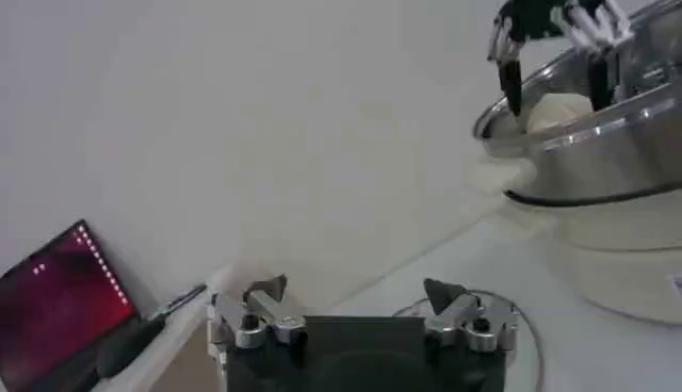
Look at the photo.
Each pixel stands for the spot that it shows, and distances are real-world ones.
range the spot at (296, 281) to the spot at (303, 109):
14.1 inches
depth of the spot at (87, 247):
28.7 inches
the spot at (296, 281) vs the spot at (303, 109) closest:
the spot at (303, 109)
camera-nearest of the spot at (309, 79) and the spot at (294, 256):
the spot at (309, 79)
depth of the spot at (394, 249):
28.1 inches
